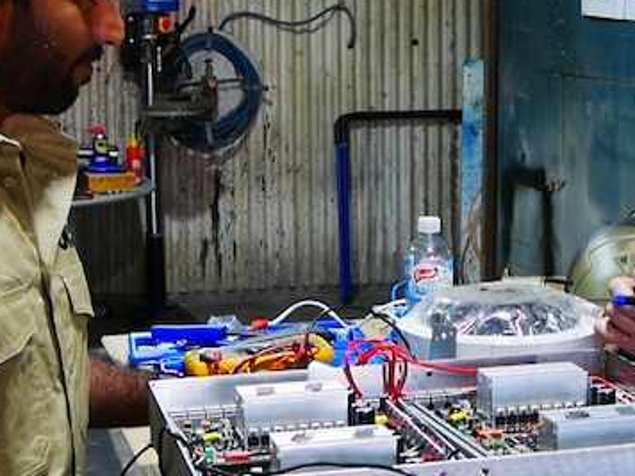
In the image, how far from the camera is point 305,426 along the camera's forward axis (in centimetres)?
159

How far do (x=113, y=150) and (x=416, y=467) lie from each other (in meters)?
5.11

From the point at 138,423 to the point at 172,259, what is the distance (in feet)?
16.3

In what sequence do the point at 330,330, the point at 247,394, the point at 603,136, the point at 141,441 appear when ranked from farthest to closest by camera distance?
the point at 603,136
the point at 330,330
the point at 141,441
the point at 247,394

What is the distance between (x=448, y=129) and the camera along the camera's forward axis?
7.32 m

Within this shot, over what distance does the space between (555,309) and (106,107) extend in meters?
4.88

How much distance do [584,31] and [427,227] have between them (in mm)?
3069

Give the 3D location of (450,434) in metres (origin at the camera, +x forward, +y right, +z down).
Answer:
(1.58, 0.15, 0.22)

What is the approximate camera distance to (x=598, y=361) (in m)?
1.93

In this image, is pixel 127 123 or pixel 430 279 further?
pixel 127 123

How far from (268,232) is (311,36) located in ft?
3.33

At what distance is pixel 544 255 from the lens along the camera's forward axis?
6.35m

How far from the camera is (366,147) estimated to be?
721 cm

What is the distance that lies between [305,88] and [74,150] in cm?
543

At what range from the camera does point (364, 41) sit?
281 inches

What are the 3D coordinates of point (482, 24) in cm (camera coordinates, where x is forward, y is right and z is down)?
(725, 86, -111)

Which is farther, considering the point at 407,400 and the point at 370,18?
the point at 370,18

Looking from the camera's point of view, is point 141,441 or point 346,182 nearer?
point 141,441

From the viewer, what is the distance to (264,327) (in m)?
2.98

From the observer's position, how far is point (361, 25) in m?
7.13

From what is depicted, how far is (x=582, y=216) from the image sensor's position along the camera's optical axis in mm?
5935

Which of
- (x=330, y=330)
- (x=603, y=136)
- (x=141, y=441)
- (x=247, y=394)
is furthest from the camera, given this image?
(x=603, y=136)

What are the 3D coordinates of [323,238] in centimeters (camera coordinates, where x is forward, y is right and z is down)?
(724, 3, 0)
